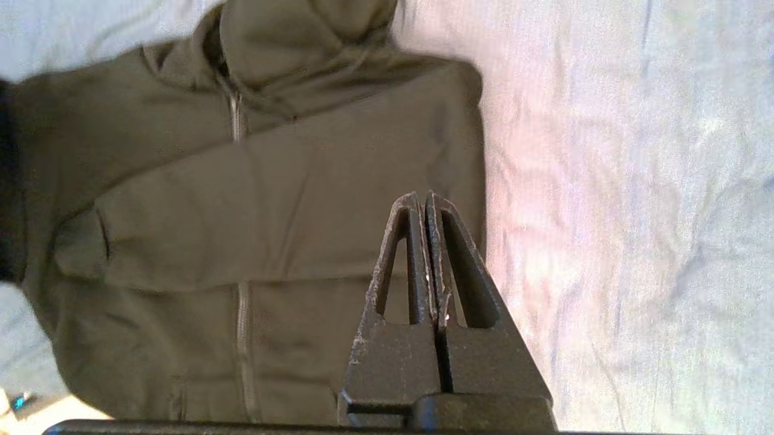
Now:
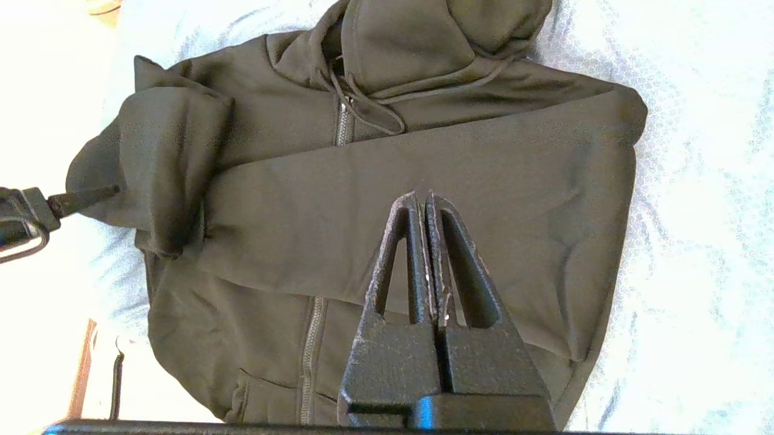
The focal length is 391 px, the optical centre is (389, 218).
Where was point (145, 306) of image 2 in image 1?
[44, 345]
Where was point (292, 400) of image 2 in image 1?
[233, 389]
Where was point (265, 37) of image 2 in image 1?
[141, 48]
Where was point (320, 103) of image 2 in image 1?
[210, 104]
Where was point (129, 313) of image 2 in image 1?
[26, 359]
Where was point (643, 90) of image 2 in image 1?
[477, 61]
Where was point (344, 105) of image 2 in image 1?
[235, 103]
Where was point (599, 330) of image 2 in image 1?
[481, 252]
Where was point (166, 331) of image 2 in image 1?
[79, 363]
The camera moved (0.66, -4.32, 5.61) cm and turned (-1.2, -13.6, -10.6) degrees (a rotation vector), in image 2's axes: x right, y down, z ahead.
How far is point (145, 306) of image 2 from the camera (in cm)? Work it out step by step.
Match in image 1: (44, 345)
Lens distortion: small
Without the rotation = (44, 345) rotated by (1.2, 13.6, 10.6) degrees = (170, 270)
Shift in y = 270 - 306 = -36 px
Pixels from centre = 270 - 218 = 52 px
Depth = (focal length * move down - pixels from centre * move ahead) / shift = (391 * (-4.32) - 52 * 5.61) / (-36) = (-1689.12 - 291.72) / (-36) = -1980.84 / (-36) = 55.0 cm
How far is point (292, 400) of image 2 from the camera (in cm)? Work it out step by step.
Match in image 1: (233, 389)
Lens distortion: small
Without the rotation = (233, 389) rotated by (1.2, 13.6, 10.6) degrees = (308, 347)
Shift in y = 347 - 400 = -53 px
Pixels from centre = 347 - 218 = 129 px
Depth = (focal length * move down - pixels from centre * move ahead) / shift = (391 * (-4.32) - 129 * 5.61) / (-53) = (-1689.12 - 723.69) / (-53) = -2412.81 / (-53) = 45.5 cm
